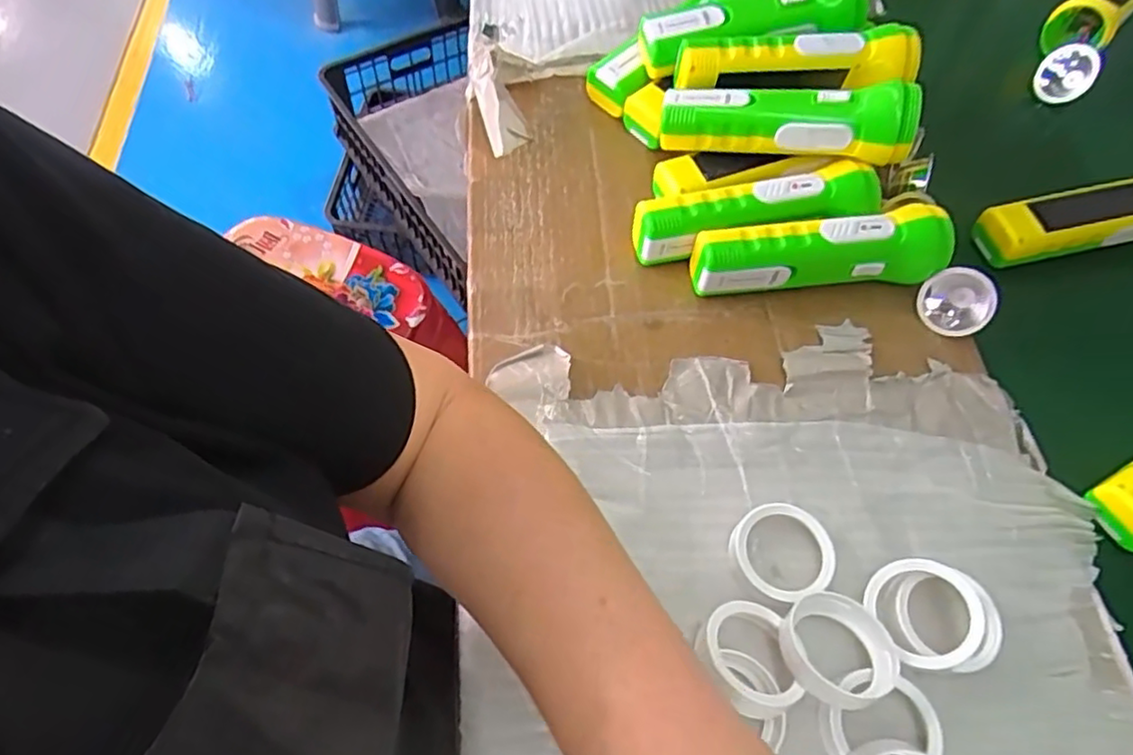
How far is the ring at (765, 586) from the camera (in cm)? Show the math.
Opposite edges: (728, 549), (835, 549)
Real size ~ 5.7 cm
Size in the image = 835 - 728 = 107 px
Focal length ~ 660 px
Depth = focal length * real size / size in the image = 660 * 5.7 / 107 = 35.2 cm
